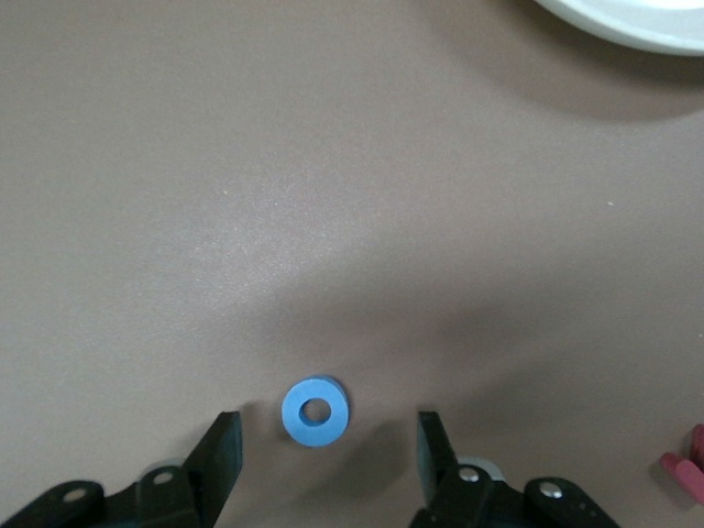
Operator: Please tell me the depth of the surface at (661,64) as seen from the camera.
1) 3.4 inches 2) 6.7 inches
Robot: 2) 6.7 inches
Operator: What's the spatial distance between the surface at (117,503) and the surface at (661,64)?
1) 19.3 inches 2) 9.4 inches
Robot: 2) 9.4 inches
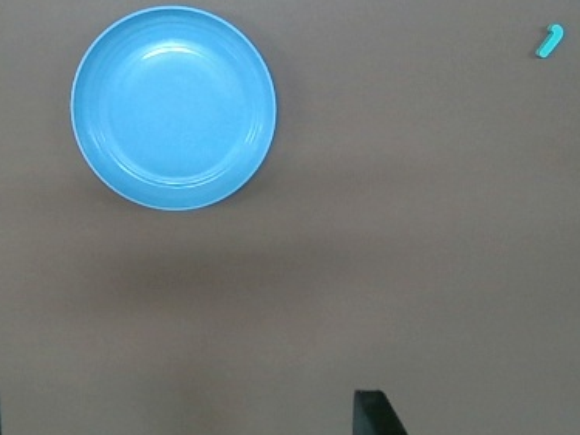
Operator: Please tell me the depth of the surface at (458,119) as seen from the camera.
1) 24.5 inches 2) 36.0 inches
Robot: 1) 24.5 inches
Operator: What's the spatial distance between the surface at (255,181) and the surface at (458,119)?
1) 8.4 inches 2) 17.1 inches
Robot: 1) 8.4 inches
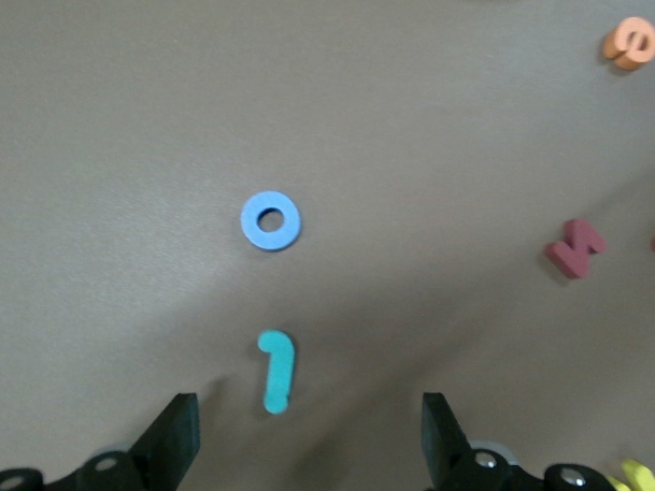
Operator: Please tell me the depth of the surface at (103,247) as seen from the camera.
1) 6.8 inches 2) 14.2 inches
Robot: 1) 6.8 inches
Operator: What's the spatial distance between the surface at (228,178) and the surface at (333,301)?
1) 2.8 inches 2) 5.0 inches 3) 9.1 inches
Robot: 1) 2.8 inches
